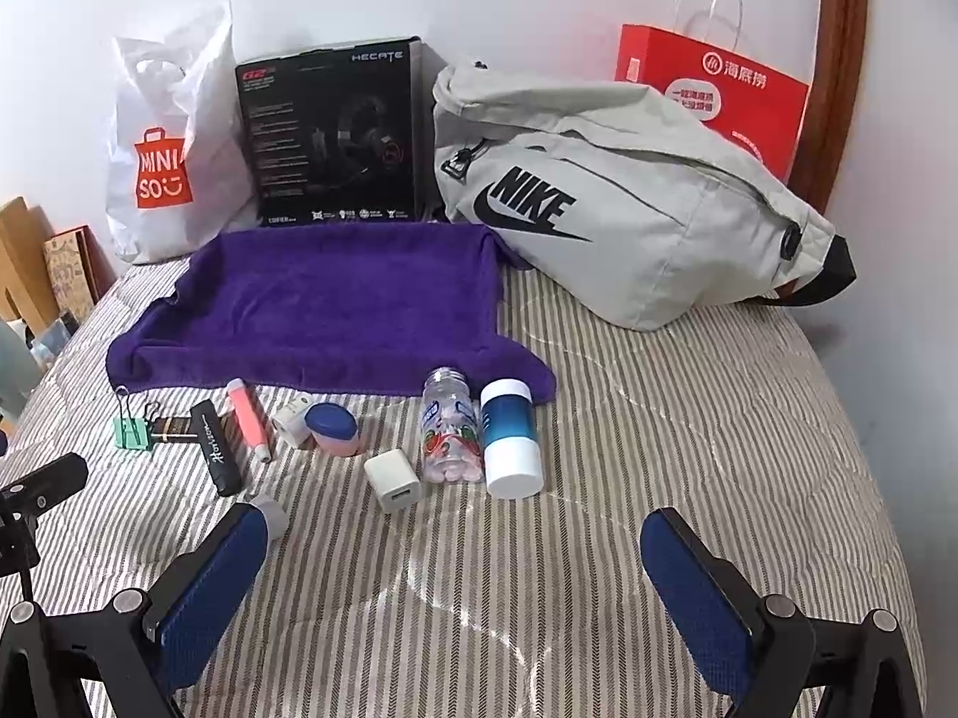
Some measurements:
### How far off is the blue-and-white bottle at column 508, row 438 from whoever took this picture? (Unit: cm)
27.0 cm

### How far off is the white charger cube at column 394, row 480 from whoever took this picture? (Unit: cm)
25.9 cm

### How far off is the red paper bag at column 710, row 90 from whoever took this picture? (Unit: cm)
34.4 cm

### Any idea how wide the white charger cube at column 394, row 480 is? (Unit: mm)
28 mm

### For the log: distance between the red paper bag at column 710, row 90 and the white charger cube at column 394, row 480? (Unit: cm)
50.5 cm

